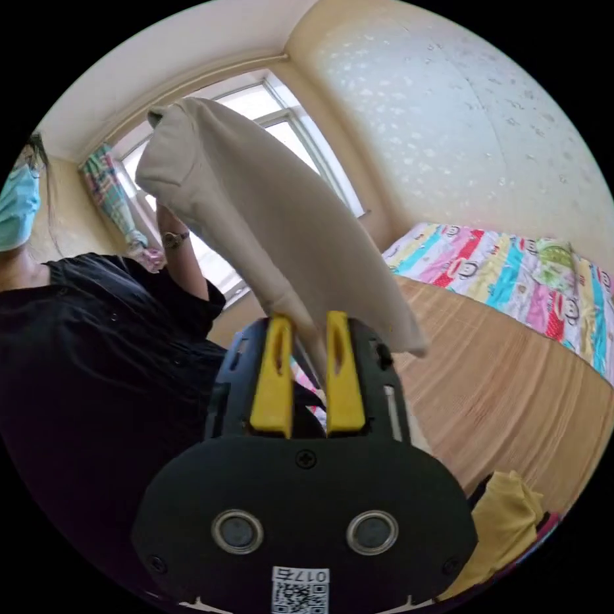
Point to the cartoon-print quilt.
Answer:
(516, 271)

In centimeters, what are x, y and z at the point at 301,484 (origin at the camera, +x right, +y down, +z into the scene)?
(-0.1, 4.7, 3.5)

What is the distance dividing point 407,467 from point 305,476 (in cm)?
3.1

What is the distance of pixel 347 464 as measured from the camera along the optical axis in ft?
0.13

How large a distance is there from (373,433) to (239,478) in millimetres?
45

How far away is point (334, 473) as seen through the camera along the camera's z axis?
0.125 ft

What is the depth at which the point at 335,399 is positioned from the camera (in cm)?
6.5

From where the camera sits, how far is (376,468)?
3.8 cm

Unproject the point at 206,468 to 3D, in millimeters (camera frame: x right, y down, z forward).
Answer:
(-30, 47, 36)

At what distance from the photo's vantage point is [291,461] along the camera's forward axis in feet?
0.14

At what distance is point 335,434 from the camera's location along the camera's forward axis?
0.182ft

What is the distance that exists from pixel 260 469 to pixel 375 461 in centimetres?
3.4

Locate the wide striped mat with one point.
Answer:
[516,383]

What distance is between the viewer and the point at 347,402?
64 mm

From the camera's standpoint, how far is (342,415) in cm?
5.9
